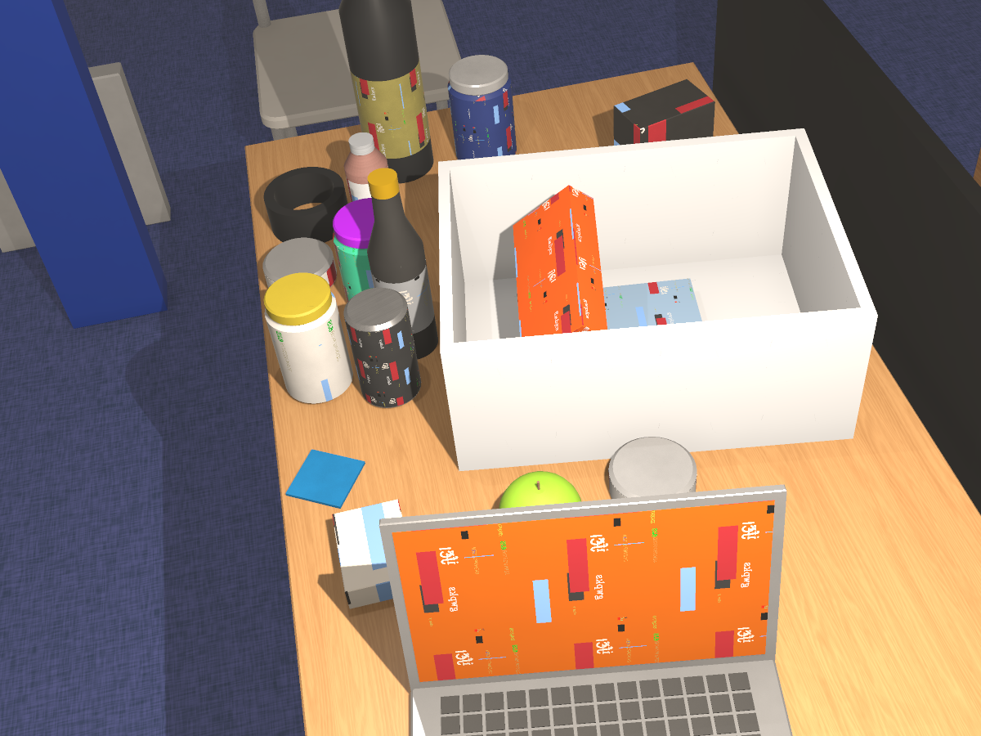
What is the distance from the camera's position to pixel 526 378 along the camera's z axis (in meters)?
1.124

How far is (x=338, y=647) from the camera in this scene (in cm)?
108.3

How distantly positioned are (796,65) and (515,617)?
0.807 m

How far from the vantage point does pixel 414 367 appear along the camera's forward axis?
4.158 ft

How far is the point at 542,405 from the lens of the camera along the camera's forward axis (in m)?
1.151

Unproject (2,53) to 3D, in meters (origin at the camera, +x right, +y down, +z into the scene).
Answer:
(-0.924, -0.594, 2.252)

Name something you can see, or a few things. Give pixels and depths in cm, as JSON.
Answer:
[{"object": "can", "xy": [300, 260], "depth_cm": 142.1}]

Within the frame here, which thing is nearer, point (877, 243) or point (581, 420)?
point (581, 420)

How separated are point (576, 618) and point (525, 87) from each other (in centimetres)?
250.5

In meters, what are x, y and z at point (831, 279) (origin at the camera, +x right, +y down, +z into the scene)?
(0.340, -0.088, 1.186)

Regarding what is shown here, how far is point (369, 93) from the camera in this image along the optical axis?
1.478 metres

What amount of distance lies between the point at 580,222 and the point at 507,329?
7.95 inches

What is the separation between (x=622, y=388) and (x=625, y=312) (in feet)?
0.652

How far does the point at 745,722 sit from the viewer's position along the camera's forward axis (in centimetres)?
98.5

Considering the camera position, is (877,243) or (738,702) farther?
(877,243)

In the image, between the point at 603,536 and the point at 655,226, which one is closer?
the point at 603,536

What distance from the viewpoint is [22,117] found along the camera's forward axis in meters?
2.350

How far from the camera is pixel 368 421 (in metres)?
1.276
